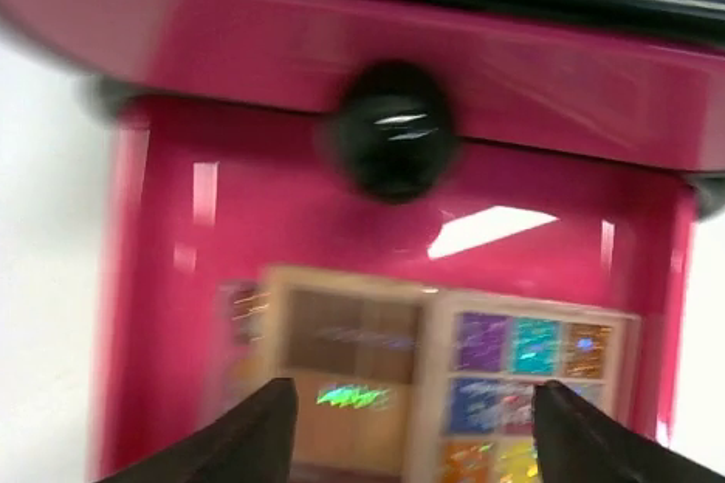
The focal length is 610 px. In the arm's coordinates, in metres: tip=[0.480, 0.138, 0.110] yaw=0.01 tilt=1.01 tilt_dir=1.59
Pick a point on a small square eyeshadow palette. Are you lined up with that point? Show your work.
Small square eyeshadow palette: at (494, 347)
Spot straight below the gripper: (417, 394)
Gap right in the picture ~ 0.024 m
Gap up in the picture ~ 0.014 m
Picture right, in the arm's axes = (cos(yaw), sin(yaw)) = (cos(0.01), sin(0.01)) = (1.000, 0.010)
Picture up, in the arm's axes = (-sin(yaw), cos(yaw)) = (-0.010, 1.000)
Move = gap right * picture right + gap up * picture up = 0.024 * (1.000, 0.010) + 0.014 * (-0.010, 1.000) = (0.024, 0.014) m
Target = tip + move = (0.480, 0.138) + (0.024, 0.014) = (0.504, 0.152) m
Distance to move = sqrt(0.024**2 + 0.014**2) = 0.028 m
Lined up (within 0.02 m)? 0.028 >= 0.02, so no
